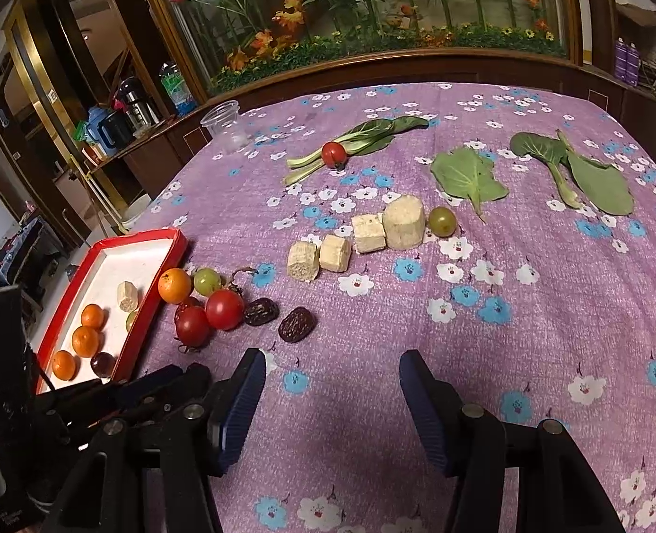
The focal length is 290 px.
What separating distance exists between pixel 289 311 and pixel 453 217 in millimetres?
150

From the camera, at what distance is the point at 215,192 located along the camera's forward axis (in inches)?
15.90

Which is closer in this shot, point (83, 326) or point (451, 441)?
point (451, 441)

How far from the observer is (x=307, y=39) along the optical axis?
1005 millimetres

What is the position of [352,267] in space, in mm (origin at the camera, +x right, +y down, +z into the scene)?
(19, 1, 234)

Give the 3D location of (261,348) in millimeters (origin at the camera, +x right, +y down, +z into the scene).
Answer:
(-49, 60, 204)

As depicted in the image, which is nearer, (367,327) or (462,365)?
(462,365)

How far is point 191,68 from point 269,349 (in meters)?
1.510

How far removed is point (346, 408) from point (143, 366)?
0.645ft

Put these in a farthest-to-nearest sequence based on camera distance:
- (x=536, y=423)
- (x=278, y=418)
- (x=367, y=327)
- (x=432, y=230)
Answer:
(x=432, y=230)
(x=367, y=327)
(x=278, y=418)
(x=536, y=423)

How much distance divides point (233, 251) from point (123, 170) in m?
2.128

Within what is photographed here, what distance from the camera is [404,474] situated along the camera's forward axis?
127 mm

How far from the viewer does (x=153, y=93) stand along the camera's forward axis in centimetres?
116.7

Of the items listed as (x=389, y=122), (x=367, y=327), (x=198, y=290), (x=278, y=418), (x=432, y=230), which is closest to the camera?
(x=278, y=418)

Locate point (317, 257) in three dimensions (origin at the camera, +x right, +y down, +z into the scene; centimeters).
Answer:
(-0.9, -0.7, 23.0)

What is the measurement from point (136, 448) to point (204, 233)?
0.300 meters

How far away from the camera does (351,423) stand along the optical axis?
0.155 m

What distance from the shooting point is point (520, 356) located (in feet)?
0.490

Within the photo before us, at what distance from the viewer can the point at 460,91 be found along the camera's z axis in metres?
0.439

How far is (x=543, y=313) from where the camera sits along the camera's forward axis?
0.159m

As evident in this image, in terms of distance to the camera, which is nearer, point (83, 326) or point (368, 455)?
point (368, 455)

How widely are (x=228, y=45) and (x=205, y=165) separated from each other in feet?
3.540

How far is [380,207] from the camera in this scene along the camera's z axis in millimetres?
275
